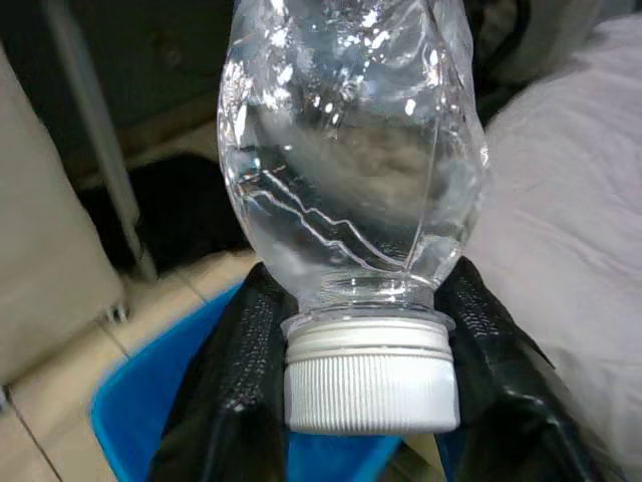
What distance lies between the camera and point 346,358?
0.06 meters

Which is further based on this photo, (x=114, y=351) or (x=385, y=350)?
(x=114, y=351)

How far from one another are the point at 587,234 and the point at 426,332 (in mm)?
467

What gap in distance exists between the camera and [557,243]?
1.416 feet

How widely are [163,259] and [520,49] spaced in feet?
2.80

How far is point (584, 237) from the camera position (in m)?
0.44

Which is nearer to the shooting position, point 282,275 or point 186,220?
point 282,275

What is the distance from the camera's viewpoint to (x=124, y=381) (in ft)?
1.51

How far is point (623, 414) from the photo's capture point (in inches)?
12.96

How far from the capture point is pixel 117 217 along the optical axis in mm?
819

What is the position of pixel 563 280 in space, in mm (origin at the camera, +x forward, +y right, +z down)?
(397, 233, 39)

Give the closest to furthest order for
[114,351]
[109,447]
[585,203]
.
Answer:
1. [109,447]
2. [585,203]
3. [114,351]

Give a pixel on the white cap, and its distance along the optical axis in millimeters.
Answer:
[370, 376], 60 millimeters

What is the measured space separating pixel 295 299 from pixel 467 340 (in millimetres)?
29

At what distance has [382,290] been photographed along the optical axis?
6.9 centimetres

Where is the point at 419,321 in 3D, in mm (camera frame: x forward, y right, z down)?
(63, 15, 12)

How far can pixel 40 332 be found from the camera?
2.606 ft

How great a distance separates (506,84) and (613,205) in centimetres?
43.3
